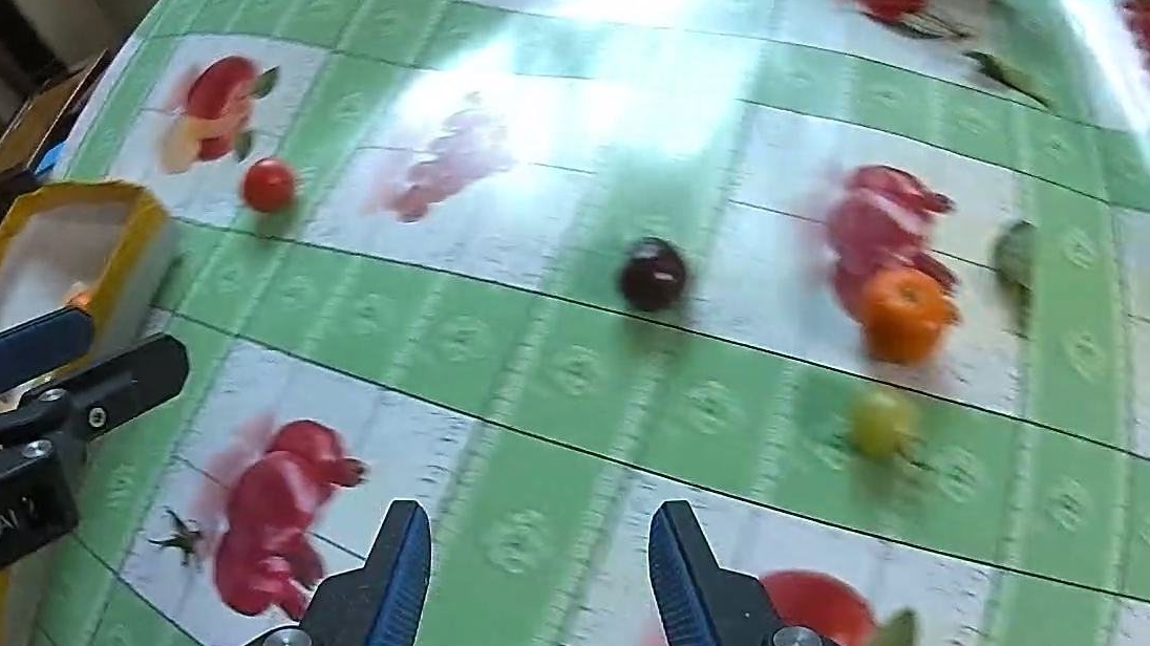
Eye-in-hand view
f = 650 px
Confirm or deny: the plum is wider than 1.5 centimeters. Yes
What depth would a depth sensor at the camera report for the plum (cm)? Roughly 23.8 centimeters
